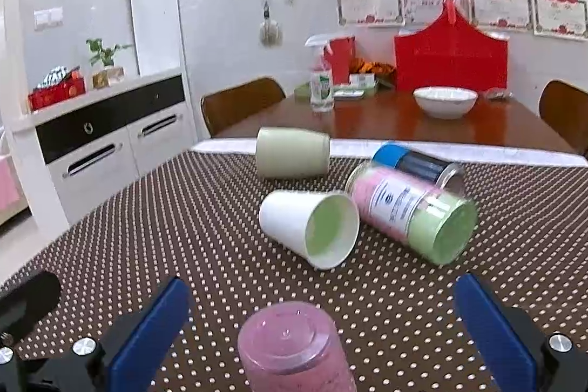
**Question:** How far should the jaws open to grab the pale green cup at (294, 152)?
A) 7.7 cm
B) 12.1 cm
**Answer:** A

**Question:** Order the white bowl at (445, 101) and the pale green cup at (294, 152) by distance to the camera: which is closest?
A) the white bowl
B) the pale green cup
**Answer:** B

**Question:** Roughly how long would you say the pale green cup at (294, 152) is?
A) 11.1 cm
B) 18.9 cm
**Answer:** A

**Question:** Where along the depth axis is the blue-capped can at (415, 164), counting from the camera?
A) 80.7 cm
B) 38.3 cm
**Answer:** B

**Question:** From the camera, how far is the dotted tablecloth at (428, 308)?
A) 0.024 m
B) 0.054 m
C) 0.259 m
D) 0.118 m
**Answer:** C

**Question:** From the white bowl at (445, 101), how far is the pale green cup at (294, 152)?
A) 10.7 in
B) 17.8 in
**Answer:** B

